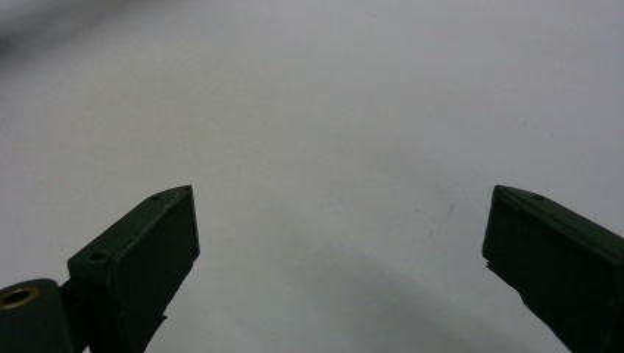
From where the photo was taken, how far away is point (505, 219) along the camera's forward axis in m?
0.083

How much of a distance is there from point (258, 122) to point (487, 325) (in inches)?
6.03

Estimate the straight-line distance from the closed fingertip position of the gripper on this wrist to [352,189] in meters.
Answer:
0.051

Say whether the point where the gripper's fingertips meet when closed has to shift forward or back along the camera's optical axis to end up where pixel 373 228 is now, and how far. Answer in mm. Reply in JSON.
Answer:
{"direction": "forward", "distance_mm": 36}

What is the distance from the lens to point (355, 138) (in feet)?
0.601

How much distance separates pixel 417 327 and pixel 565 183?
0.355ft

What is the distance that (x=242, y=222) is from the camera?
0.153m

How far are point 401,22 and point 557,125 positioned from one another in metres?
0.141

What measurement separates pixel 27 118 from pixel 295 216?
0.196 meters

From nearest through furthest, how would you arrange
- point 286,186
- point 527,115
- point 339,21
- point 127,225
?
point 127,225, point 286,186, point 527,115, point 339,21

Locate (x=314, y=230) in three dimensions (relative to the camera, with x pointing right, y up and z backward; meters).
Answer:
(0.001, -0.025, -0.149)

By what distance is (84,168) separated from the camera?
17.9 cm

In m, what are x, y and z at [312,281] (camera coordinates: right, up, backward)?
(0.001, -0.044, -0.134)

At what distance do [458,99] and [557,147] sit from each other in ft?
0.195

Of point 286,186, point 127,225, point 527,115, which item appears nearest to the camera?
point 127,225

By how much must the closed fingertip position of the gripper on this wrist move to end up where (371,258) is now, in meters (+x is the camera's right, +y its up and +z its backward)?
(0.017, -0.029, -0.027)

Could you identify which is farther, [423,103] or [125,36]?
[125,36]

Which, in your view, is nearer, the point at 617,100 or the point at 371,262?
the point at 371,262

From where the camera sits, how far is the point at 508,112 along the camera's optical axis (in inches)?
7.51

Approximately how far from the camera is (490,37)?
0.788ft

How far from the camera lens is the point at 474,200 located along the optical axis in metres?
0.154

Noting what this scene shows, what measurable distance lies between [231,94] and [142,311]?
170 millimetres

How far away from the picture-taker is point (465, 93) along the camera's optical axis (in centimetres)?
20.3

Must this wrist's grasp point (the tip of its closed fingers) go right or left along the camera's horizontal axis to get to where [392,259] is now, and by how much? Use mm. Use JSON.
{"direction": "right", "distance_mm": 26}

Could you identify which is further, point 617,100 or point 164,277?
point 617,100

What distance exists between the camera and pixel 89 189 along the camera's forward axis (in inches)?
6.70

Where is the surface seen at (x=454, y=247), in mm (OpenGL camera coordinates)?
(63, -32, -140)
